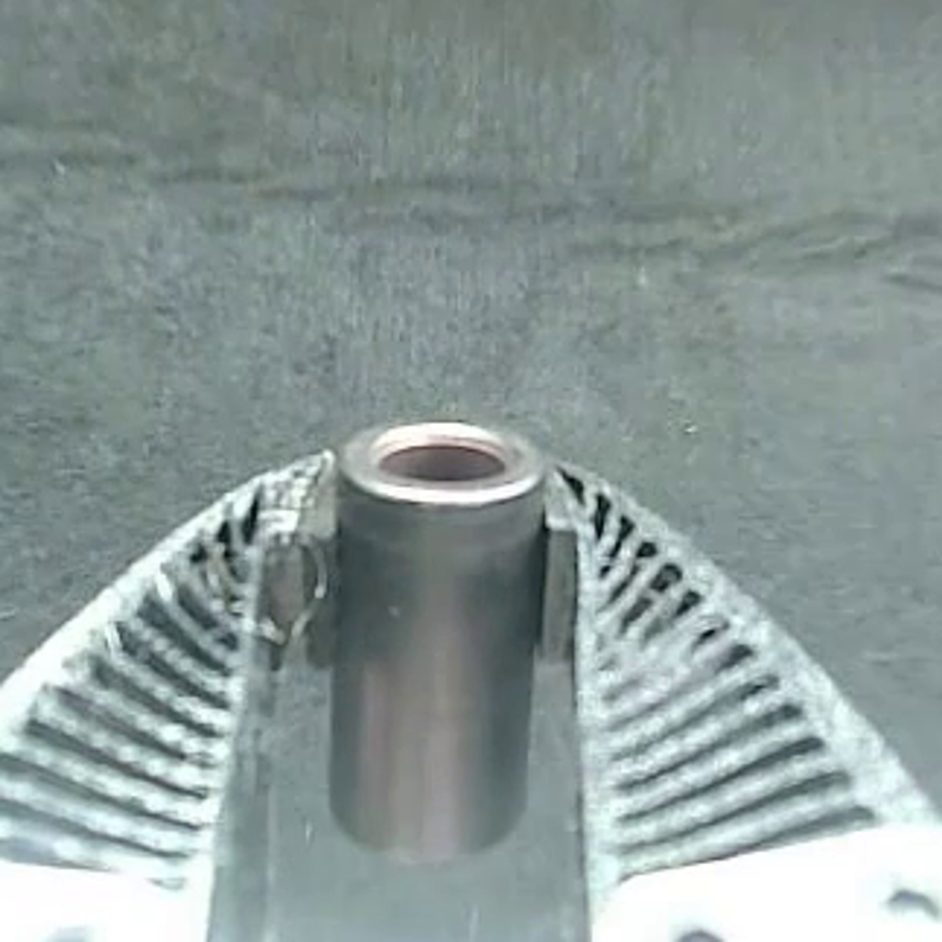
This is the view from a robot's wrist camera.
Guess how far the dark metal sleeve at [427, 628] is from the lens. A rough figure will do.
11 centimetres.
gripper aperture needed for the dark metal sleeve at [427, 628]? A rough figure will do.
2 centimetres.
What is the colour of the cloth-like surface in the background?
Dark grey
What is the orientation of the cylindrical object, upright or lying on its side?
Upright
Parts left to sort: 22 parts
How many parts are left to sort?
22 parts
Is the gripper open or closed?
The gripper is partly open, with its fingers on either side of a cylindrical object.
